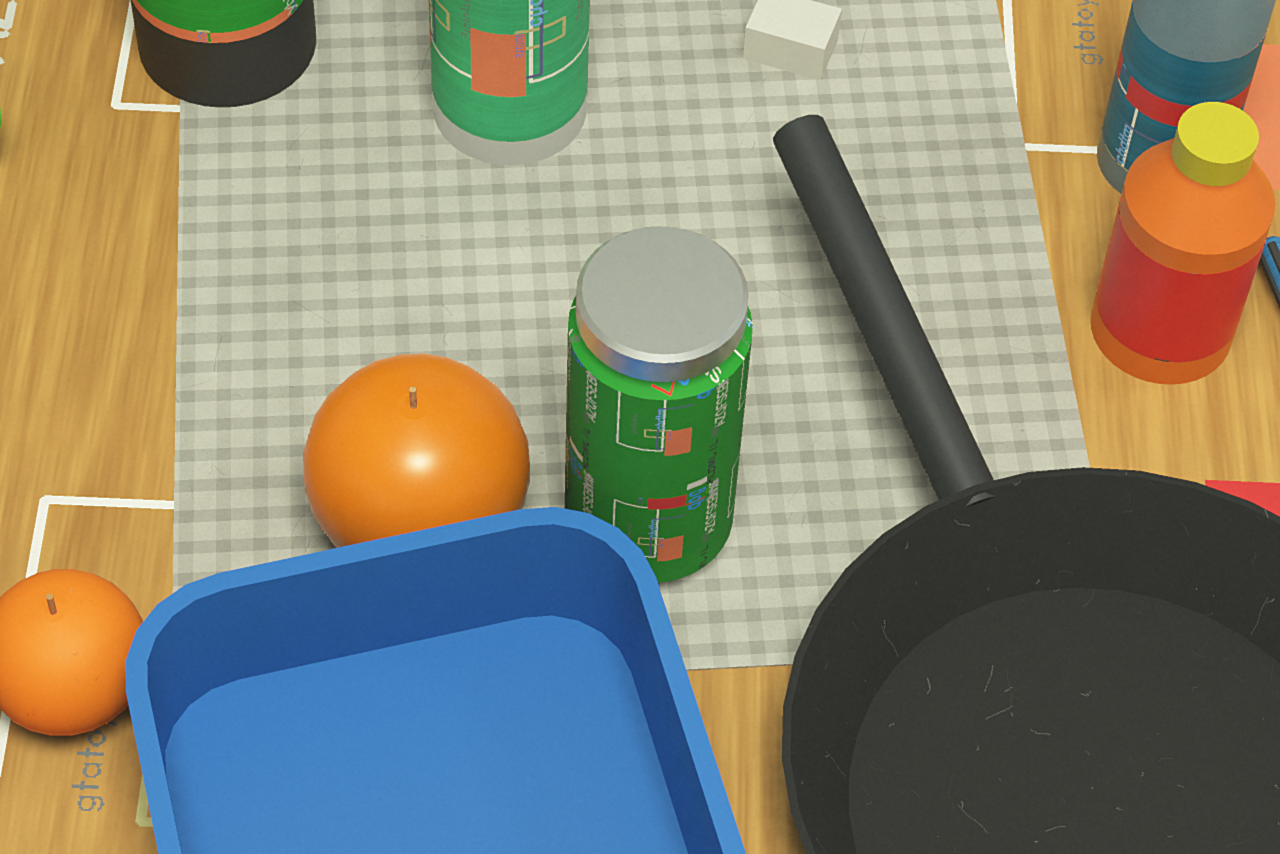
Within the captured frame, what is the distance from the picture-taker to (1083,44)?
127.2 cm

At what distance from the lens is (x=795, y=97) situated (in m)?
1.248

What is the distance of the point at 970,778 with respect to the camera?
3.468ft

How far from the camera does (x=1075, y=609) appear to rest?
110.0 cm

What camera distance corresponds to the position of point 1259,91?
49.59 inches

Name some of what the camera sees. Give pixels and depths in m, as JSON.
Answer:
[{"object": "bottle", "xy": [1184, 249], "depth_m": 1.100}, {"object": "jar", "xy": [658, 393], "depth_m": 1.002}]

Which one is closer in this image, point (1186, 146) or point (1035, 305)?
point (1186, 146)

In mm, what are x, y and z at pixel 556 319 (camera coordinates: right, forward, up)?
(-33, 1176, 43)

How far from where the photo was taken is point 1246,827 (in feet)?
3.442

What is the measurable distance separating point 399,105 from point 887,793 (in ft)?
1.236

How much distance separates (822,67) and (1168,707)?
0.329 m

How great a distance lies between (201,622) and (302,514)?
9.7 cm

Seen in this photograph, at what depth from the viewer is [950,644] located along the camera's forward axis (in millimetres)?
1089

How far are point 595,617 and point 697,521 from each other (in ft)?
0.173

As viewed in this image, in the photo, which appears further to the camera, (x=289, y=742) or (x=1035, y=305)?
(x=1035, y=305)

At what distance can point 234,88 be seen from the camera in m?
1.225

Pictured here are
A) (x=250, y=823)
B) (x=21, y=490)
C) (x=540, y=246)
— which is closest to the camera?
(x=250, y=823)

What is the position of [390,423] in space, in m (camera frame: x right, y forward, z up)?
(-0.089, 1.051, 0.001)
